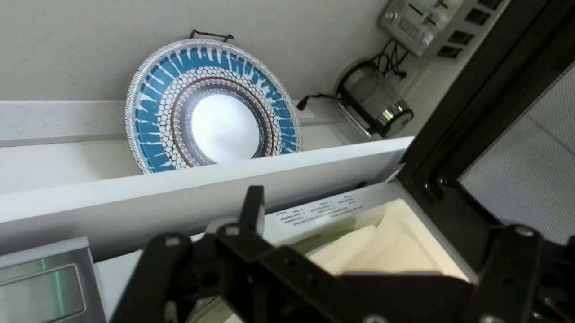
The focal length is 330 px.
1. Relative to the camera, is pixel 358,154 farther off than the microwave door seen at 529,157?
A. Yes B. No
A. Yes
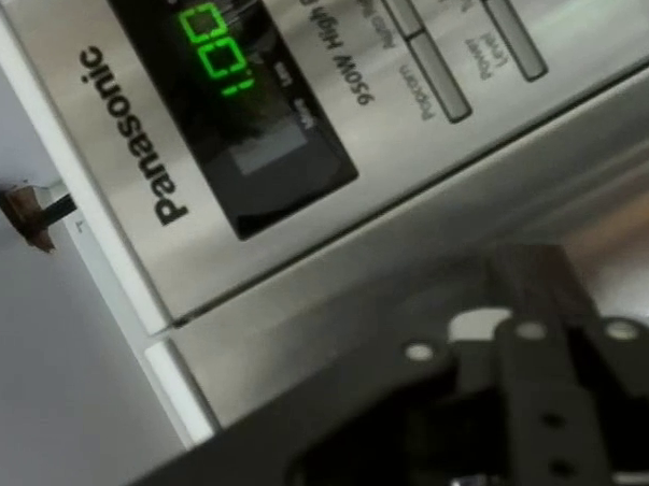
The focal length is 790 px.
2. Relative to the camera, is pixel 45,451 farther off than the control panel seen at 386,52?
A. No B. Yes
B. Yes
